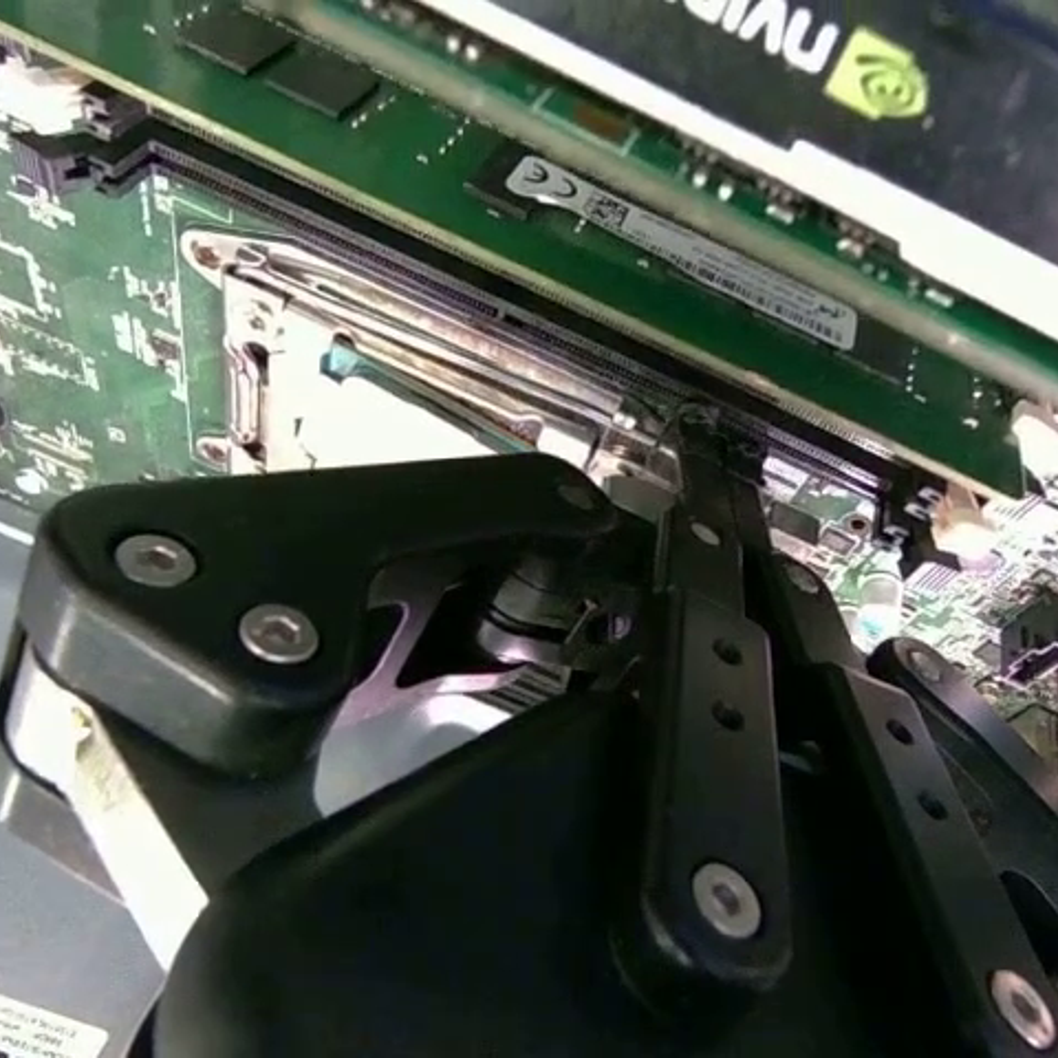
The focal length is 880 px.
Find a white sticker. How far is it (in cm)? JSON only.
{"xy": [783, 298], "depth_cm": 11.2}
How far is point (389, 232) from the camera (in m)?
0.141
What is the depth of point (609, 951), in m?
0.062
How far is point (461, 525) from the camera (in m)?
0.096
